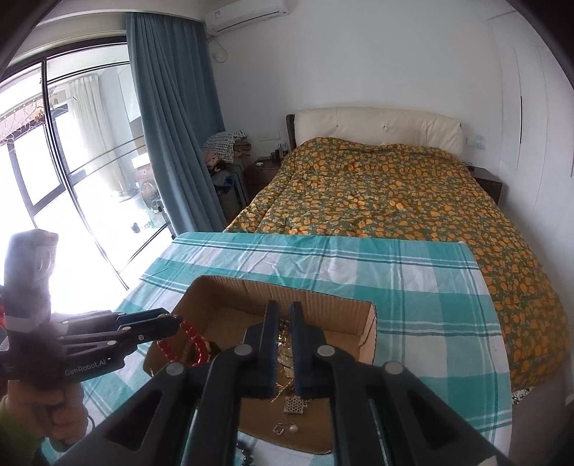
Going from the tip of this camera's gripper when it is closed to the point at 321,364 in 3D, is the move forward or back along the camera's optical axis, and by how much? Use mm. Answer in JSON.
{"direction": "back", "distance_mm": 53}

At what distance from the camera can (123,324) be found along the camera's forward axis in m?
0.151

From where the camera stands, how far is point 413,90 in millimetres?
1385

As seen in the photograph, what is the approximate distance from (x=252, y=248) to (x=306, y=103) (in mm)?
1944

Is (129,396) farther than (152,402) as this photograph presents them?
Yes

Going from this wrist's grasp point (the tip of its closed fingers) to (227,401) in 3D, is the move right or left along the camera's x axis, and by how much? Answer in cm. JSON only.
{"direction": "left", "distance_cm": 1.8}

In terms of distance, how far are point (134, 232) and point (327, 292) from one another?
115.83 inches

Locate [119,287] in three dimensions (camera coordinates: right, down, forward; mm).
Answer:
(-1405, 337, 1498)

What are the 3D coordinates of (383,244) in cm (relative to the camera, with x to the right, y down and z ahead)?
(24.0, -0.9, 48.9)

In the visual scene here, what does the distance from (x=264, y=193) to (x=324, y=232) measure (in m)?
0.678

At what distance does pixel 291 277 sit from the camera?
0.454 meters

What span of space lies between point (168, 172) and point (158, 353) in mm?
1580

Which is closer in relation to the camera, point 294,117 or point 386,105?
point 386,105

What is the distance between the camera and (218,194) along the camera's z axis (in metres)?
2.038

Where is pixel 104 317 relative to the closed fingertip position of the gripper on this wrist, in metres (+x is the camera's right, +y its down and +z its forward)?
(-0.169, 0.029, 0.021)

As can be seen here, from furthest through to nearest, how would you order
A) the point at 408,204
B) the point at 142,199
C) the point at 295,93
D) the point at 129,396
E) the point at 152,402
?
the point at 142,199, the point at 295,93, the point at 408,204, the point at 129,396, the point at 152,402

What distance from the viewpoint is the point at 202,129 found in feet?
6.533

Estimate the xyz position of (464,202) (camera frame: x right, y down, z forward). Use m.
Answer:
(1.187, -0.297, 1.052)

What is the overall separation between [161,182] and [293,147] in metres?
1.310

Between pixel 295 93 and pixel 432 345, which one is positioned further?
pixel 295 93

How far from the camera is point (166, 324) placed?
16.1 cm

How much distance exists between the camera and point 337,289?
408 mm

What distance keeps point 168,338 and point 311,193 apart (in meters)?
1.335

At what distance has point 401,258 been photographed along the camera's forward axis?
0.438 meters

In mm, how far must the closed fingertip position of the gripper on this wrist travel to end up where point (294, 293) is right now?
182

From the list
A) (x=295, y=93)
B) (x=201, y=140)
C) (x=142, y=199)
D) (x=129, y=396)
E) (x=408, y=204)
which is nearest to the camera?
(x=129, y=396)

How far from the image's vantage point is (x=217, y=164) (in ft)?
6.553
